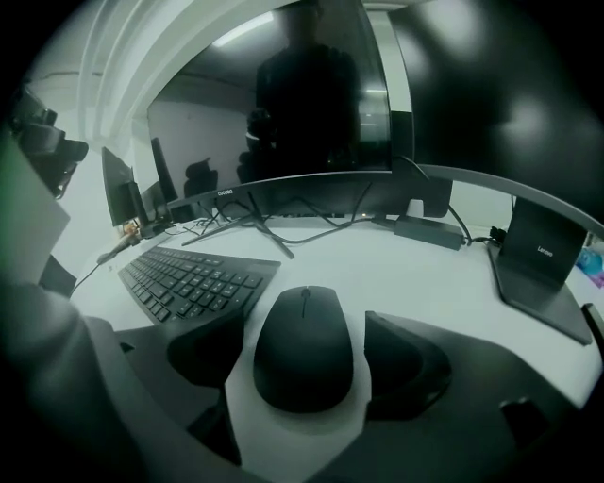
**Check which of the spot at column 202, row 124 and the spot at column 419, row 310 is farther from the camera.**
spot at column 202, row 124

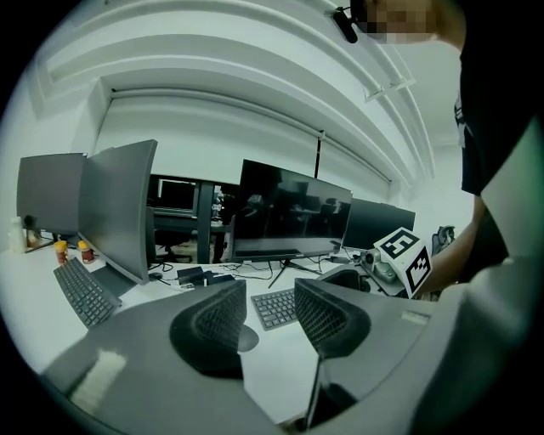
**Check which of the spot at column 203, row 298 and the spot at column 366, row 132 is farther from the camera.**
spot at column 366, row 132

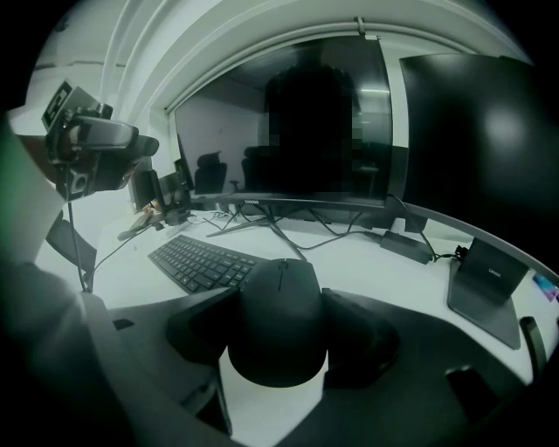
**Check which of the spot at column 206, row 290 and the spot at column 251, row 268 is farther from the camera.**
spot at column 251, row 268

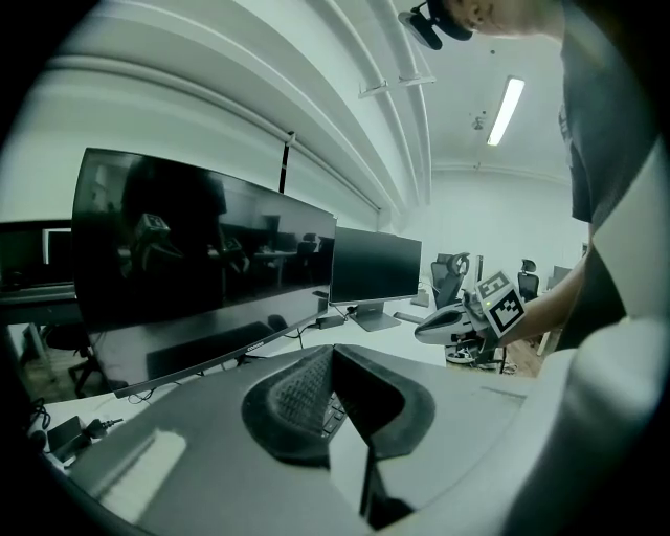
**Check which of the spot at column 443, row 268 and the spot at column 397, row 218 is farther from the camera.**
spot at column 397, row 218

